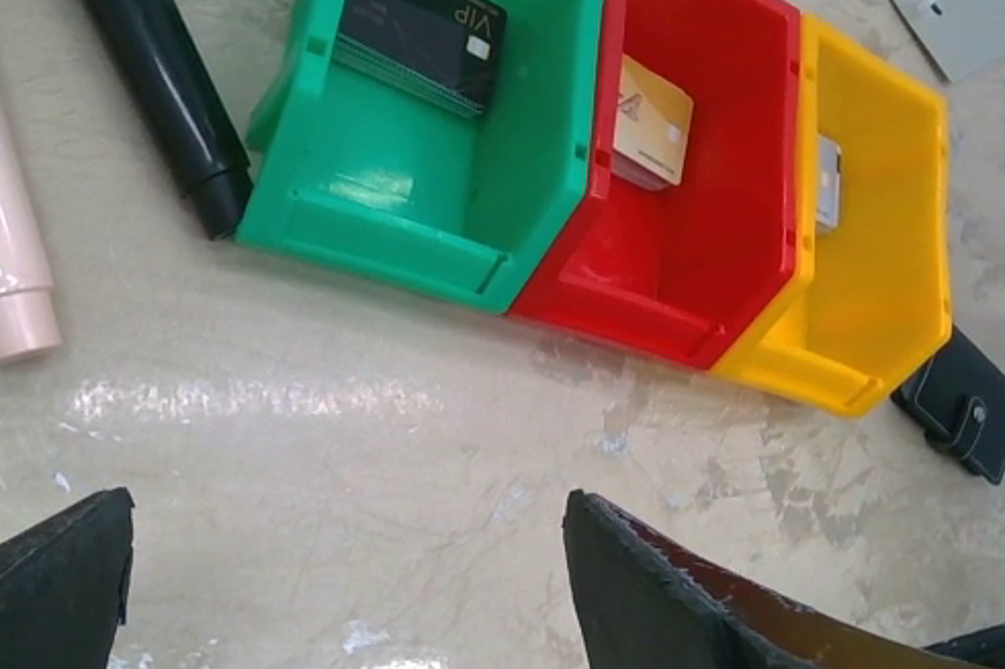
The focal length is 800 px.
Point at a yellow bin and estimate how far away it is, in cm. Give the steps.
Pixel: (860, 316)
Edge pixels: (817, 405), (902, 74)
Apparent size = √((902 - 817)² + (405 - 74)²) = 342 px
True size ≈ 18.3 cm
Depth = focal length · true size / apparent size = 800 · 18.3 / 342 = 42.8 cm
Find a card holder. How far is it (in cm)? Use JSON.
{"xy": [960, 397], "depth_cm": 50.7}
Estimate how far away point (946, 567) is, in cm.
50.8
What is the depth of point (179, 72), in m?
0.297
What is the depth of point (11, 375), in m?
0.284
